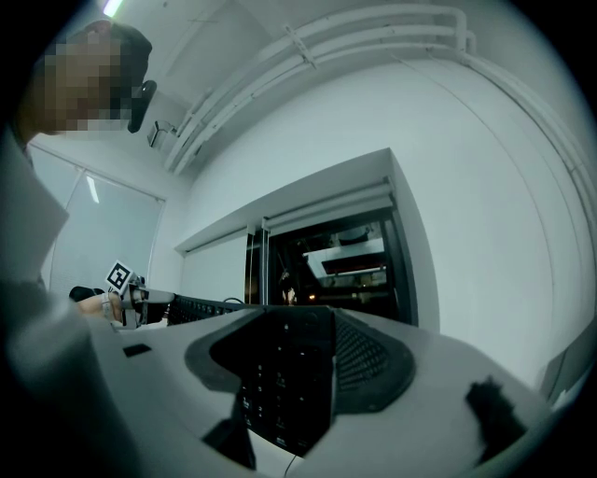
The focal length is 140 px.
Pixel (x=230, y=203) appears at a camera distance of 0.828 m.
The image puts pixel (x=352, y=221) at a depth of 0.710 m.
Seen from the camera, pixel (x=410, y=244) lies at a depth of 0.465 m.
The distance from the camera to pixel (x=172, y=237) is 1.411 m.
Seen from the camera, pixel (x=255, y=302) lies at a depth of 0.810 m.
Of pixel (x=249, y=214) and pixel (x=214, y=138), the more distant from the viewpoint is pixel (x=214, y=138).
